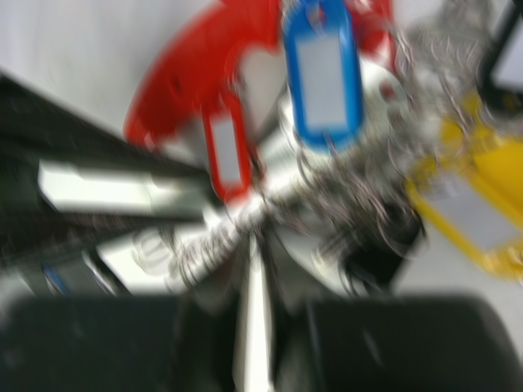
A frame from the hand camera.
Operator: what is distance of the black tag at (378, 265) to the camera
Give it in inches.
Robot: 4.8in
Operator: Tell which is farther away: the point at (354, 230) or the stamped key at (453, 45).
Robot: the point at (354, 230)
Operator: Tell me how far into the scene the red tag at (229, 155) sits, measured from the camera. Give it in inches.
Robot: 5.2in
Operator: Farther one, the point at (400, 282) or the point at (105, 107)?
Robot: the point at (105, 107)
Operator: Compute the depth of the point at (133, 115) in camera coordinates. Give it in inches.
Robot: 5.8in
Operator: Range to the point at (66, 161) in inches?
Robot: 4.9in
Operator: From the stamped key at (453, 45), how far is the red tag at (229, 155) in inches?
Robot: 3.3in
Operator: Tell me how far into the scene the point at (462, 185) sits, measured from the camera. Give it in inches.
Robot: 3.9in
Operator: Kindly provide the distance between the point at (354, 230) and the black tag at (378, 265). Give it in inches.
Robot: 0.6in
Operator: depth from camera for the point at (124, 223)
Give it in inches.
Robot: 4.6in
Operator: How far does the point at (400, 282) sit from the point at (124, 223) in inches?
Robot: 4.3in
